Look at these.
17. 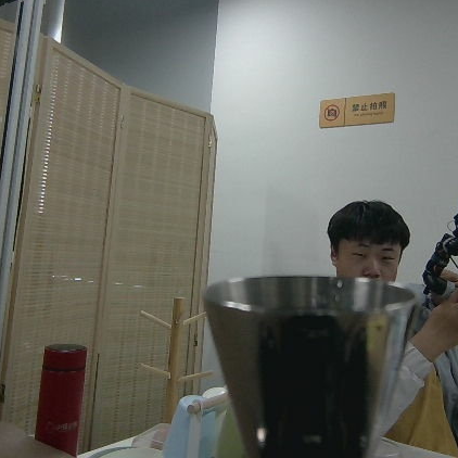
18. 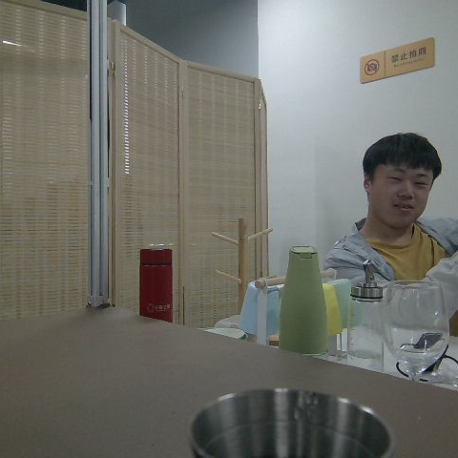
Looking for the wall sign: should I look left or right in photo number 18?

right

